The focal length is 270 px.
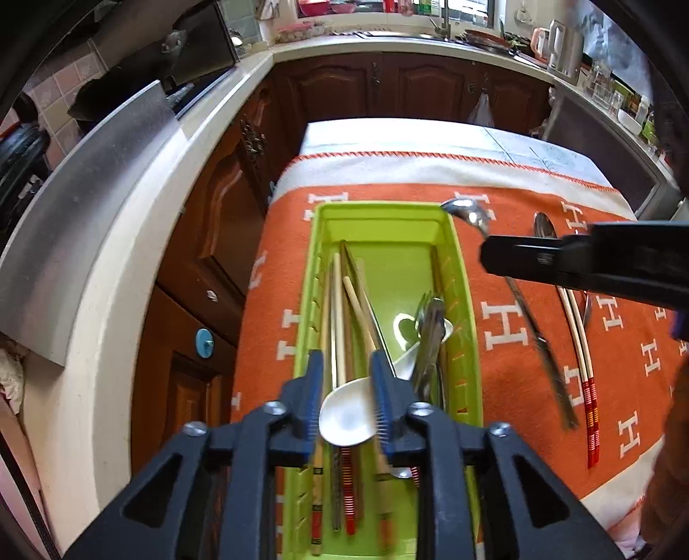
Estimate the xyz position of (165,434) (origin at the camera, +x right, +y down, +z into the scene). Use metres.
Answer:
(-0.175, 0.140, 0.189)

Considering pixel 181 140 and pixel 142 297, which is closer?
pixel 142 297

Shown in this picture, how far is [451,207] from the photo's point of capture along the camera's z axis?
5.19 inches

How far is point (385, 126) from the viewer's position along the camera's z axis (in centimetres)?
39.3

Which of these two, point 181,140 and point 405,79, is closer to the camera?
point 181,140

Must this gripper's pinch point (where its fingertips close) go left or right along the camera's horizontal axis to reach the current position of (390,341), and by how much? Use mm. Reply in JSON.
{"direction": "right", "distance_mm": 38}

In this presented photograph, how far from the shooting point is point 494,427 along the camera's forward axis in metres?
0.07

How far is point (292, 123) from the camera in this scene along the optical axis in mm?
812

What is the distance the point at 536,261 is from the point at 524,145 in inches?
18.70

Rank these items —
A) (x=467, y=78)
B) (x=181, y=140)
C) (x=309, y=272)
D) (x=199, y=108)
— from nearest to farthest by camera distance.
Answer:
(x=309, y=272), (x=181, y=140), (x=199, y=108), (x=467, y=78)

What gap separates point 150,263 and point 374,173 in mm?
275

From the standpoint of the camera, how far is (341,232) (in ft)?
0.82

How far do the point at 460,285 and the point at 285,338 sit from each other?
5.77 inches

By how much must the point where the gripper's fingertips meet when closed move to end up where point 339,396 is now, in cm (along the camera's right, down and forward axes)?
(-0.3, 3.7, 4.3)

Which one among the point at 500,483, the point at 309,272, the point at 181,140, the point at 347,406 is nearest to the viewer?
the point at 500,483

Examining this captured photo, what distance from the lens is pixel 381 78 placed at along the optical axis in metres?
0.68

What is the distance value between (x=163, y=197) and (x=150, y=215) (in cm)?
2.9

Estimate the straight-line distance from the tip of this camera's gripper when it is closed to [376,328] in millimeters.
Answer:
84

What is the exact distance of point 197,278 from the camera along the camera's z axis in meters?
0.30

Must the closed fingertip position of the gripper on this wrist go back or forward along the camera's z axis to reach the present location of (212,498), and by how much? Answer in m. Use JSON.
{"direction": "back", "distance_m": 0.077}

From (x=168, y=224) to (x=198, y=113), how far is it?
0.24 m

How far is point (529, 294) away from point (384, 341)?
6.19 inches

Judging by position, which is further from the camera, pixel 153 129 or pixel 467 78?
pixel 467 78

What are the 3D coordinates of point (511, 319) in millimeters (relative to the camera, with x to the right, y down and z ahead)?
(155, 26, 209)

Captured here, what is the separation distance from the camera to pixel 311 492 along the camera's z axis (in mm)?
149

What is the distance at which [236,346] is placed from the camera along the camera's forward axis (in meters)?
0.38

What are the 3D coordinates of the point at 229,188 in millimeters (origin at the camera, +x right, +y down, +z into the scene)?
(-194, -174, 399)
